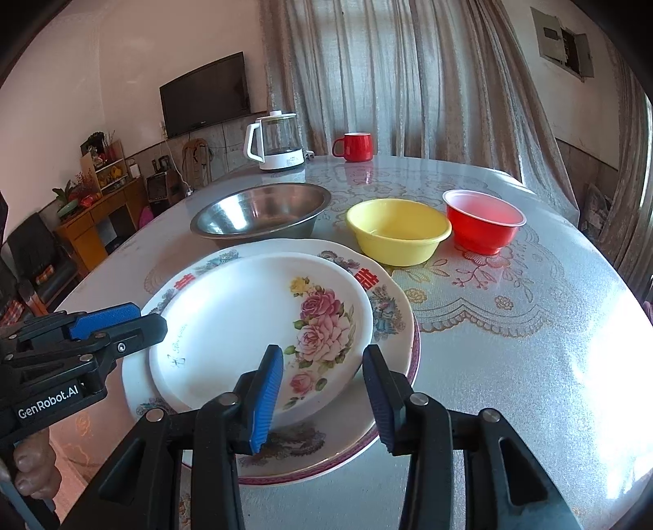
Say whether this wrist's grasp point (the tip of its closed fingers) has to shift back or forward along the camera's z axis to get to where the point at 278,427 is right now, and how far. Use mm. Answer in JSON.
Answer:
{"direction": "back", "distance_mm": 27}

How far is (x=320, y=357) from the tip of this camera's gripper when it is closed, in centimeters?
2.3

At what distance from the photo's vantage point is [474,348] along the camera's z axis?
163 millimetres

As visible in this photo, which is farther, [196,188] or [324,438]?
[196,188]

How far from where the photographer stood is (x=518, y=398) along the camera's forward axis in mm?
122

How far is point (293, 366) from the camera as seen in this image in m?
0.15

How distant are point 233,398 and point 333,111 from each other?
1924mm

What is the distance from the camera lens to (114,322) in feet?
0.42

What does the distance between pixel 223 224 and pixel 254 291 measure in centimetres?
15.5

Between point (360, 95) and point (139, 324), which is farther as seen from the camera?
point (360, 95)

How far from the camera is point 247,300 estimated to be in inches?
7.79

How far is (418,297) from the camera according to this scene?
0.698ft

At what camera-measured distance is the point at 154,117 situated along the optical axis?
1708 mm

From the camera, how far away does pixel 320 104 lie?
147.9 cm

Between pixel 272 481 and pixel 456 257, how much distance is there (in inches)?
10.85

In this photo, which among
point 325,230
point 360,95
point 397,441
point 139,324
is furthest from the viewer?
point 360,95

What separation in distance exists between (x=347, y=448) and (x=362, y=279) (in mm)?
121

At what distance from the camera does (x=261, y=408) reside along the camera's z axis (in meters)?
0.08

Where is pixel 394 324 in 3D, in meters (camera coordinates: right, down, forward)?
(0.043, 0.023, 0.142)

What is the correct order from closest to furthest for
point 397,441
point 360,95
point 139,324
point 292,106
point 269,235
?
point 397,441 < point 139,324 < point 269,235 < point 360,95 < point 292,106

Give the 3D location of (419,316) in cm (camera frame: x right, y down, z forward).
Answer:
(8.2, 2.6, 19.5)

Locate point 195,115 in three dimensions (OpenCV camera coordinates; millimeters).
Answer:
(-1126, -1533, 1673)

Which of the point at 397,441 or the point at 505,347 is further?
the point at 505,347

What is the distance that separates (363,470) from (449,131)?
1.90 meters

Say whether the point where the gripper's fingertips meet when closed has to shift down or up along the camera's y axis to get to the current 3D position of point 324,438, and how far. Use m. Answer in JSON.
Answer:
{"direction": "down", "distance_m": 0.030}

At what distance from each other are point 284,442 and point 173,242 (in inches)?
14.74

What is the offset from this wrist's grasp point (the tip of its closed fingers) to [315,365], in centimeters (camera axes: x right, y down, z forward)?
(-0.4, 1.2, 1.7)
